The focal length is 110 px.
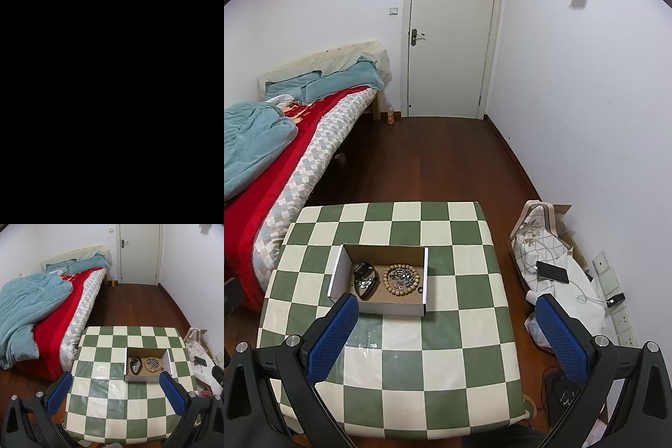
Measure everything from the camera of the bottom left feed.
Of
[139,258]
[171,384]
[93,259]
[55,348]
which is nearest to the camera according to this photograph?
[171,384]

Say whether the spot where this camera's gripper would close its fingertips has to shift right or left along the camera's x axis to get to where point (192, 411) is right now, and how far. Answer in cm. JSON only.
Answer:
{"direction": "right", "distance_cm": 5.2}

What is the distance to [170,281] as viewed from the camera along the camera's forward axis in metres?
1.537

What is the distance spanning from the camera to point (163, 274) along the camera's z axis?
5.801 feet

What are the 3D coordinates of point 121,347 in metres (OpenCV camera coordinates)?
(0.047, 0.057, 0.507)

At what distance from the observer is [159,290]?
77.51 inches

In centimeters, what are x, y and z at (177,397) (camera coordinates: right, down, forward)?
(5.5, 5.1, 6.6)

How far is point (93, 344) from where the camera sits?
0.531 meters

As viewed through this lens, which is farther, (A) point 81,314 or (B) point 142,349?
(A) point 81,314

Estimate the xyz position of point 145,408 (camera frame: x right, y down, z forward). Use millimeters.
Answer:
(122, 268, 312)

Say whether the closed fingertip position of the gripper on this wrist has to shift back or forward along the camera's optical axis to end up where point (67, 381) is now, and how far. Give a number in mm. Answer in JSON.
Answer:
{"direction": "back", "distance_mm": 30}

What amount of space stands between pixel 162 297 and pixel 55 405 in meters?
2.126

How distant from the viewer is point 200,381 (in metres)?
0.555

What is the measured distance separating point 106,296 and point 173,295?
1191 mm

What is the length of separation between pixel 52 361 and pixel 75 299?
522mm

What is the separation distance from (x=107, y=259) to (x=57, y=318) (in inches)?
70.82

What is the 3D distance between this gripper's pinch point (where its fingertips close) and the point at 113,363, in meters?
0.335

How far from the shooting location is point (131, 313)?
1425 millimetres

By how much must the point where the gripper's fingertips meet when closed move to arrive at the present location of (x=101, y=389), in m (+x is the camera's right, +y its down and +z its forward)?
(-0.045, 0.169, 0.248)

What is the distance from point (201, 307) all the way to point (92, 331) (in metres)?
1.183

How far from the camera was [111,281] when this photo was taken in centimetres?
216.7

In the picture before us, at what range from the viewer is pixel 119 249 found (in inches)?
63.24

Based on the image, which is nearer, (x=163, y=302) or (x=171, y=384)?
(x=171, y=384)

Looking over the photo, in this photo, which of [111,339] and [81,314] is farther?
[81,314]

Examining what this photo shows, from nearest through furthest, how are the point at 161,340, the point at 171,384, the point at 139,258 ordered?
the point at 171,384 < the point at 161,340 < the point at 139,258

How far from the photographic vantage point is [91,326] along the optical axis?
2.032ft

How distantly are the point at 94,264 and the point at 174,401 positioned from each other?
6.762 ft
